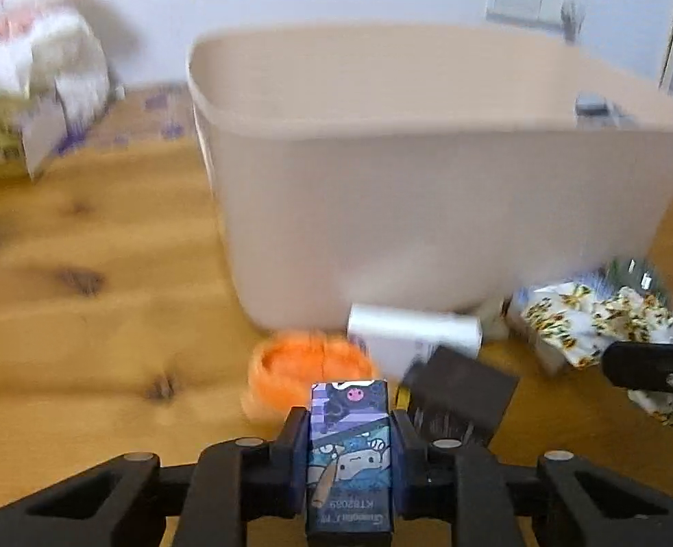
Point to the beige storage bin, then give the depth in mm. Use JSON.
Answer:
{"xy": [417, 192], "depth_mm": 201}

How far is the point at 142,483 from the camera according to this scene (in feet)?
0.269

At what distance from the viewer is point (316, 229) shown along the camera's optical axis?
0.661 feet

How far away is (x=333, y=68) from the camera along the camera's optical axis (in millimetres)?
357

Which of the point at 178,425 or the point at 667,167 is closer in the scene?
the point at 178,425

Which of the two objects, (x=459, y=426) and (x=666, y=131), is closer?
(x=459, y=426)

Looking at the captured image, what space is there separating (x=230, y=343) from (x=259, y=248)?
65mm

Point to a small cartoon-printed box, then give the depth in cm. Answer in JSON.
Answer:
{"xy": [349, 460], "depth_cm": 12.0}

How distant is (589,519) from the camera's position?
0.065 m

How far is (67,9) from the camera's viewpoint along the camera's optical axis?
43.1 centimetres

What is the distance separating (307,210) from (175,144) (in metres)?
0.297

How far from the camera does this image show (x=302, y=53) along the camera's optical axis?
1.125ft

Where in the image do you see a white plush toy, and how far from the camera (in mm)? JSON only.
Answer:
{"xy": [40, 14], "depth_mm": 409}

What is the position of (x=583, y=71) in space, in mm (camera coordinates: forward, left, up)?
(349, -194, 162)

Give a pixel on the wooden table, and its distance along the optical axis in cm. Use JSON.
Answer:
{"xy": [27, 345], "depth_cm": 24.4}

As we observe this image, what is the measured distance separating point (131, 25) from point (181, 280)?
43.2 centimetres

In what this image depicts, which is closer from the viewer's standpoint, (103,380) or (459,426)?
(459,426)

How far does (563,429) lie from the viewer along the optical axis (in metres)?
0.215

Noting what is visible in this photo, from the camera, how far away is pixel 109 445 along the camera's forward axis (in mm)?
201

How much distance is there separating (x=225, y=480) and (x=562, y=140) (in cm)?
19.4

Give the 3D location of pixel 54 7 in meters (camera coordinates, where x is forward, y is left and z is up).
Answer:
(0.417, 0.292, 0.276)
